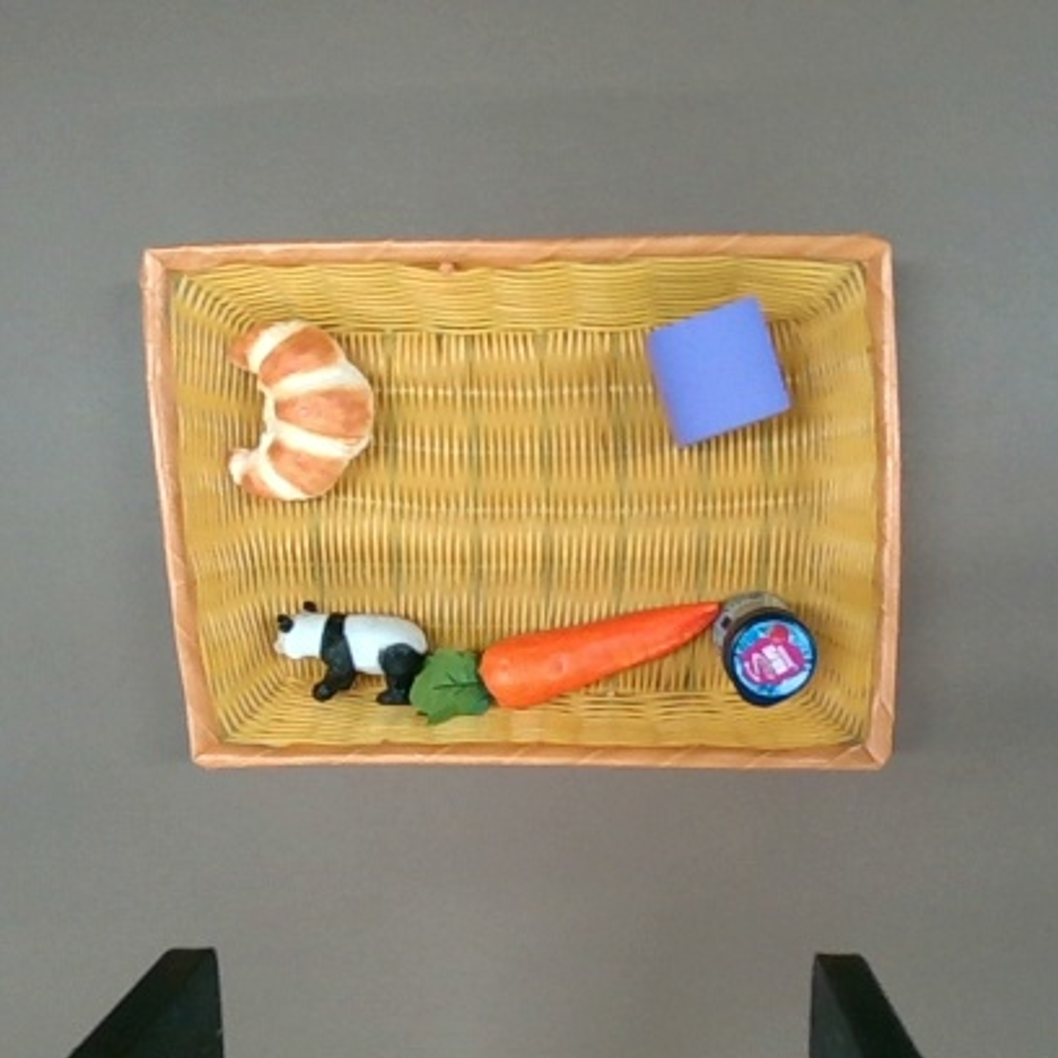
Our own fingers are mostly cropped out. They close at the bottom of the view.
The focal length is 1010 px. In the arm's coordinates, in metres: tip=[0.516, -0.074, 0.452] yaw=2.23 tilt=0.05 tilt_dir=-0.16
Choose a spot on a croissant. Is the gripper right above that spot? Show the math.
Croissant: at (320, 400)
Spot straight below the gripper: (589, 650)
Offset right in the image ≈ -0.145 m
Offset up in the image ≈ 0.143 m
Image right, in the arm's axes = (cos(yaw), sin(yaw)) = (cos(2.23), sin(2.23)) = (-0.612, 0.790)
Image up, in the arm's axes = (-sin(yaw), cos(yaw)) = (-0.790, -0.612)
Move = offset right × image right + offset up × image up = -0.145 × (-0.612, 0.790) + 0.143 × (-0.790, -0.612) = (-0.024, -0.202) m
Target = tip + move = (0.516, -0.074) + (-0.024, -0.202) = (0.492, -0.276) m
Distance to move = √((-0.024)² + (-0.202)²) = 0.203 m
Lined up (within 0.02 m)? 0.203 ≥ 0.02, so no
